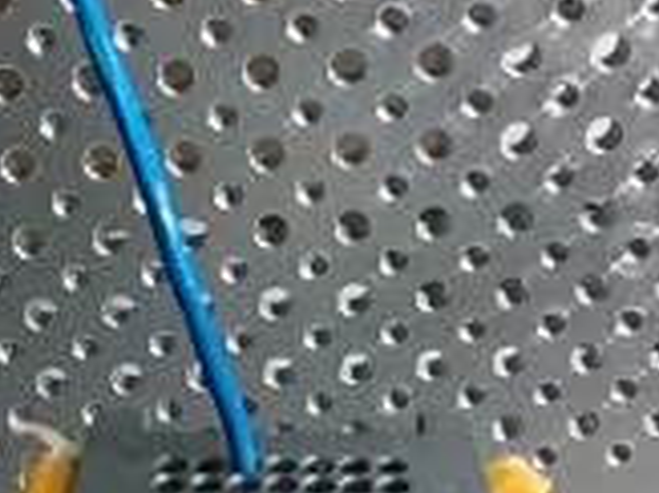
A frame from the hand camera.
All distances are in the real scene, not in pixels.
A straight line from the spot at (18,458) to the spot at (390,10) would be 15cm long.
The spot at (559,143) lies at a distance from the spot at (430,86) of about 3cm.
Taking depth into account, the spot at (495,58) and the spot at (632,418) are 11cm apart.
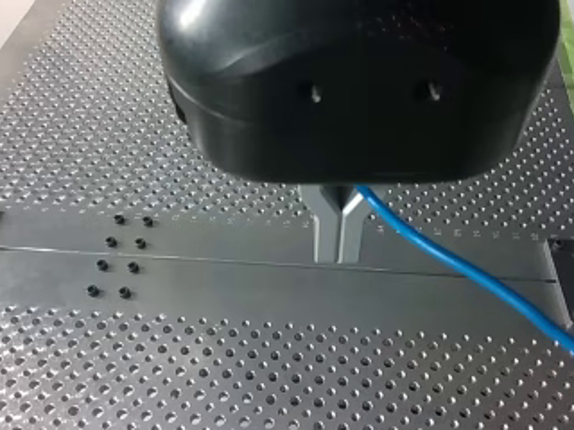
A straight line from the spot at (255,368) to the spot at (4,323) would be 23cm long.
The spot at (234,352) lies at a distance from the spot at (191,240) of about 14cm.
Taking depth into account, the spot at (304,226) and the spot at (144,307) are 18cm apart.
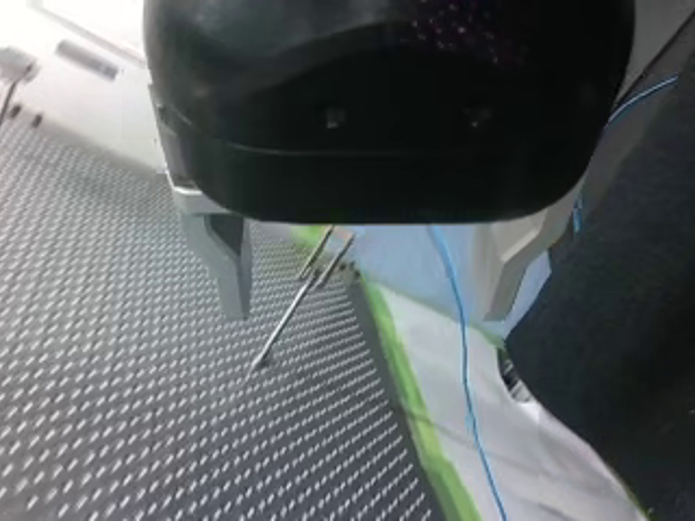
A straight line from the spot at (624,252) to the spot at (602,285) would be 6cm long.
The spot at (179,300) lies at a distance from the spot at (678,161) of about 78cm.
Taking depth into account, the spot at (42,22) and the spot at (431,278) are 91cm apart.
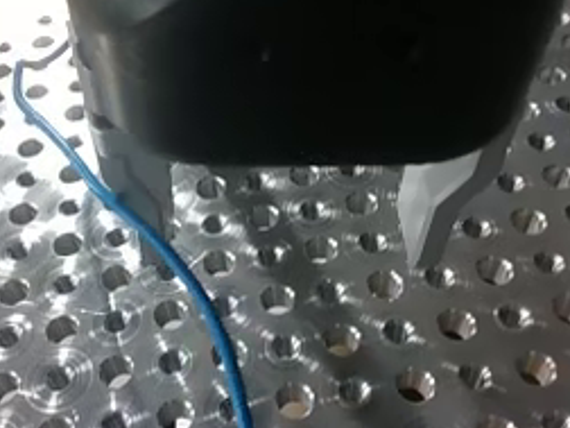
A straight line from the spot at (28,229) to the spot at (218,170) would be 6cm long.
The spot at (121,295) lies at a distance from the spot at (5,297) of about 3cm.
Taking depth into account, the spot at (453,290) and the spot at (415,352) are 2cm apart.
